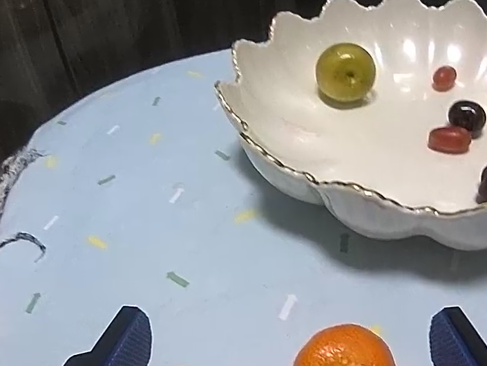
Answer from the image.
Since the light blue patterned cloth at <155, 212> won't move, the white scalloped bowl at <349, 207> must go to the left in the image to meet it.
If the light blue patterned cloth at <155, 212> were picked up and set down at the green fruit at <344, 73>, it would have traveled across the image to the right.
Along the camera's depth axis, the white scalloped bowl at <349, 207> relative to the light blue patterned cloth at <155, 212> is closer.
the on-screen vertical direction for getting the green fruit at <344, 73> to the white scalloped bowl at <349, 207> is down
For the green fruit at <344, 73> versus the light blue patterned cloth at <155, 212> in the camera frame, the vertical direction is up.
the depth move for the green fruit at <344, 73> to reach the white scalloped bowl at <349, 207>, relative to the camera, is closer
